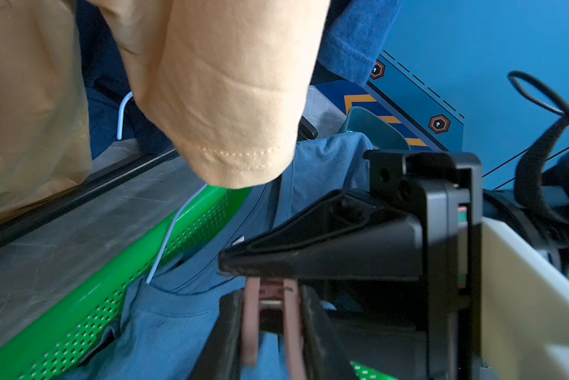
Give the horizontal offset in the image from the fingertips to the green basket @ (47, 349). 15.7 centimetres left
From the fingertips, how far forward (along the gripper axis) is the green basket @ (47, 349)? ~4.5 centimetres
